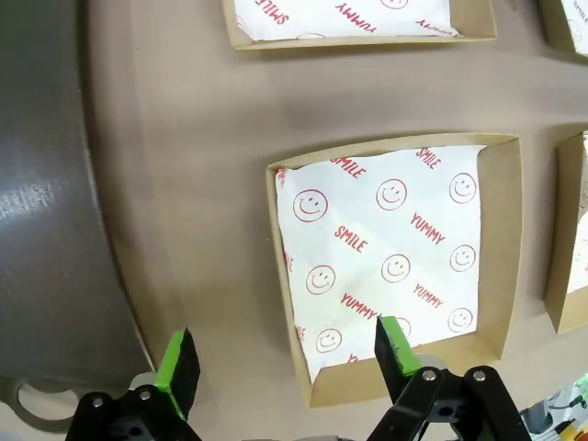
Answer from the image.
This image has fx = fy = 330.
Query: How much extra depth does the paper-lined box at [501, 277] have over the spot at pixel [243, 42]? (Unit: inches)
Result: roughly 1.5 in
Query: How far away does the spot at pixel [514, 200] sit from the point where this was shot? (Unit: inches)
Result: roughly 6.2 in
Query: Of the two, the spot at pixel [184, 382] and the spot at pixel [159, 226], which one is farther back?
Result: the spot at pixel [159, 226]
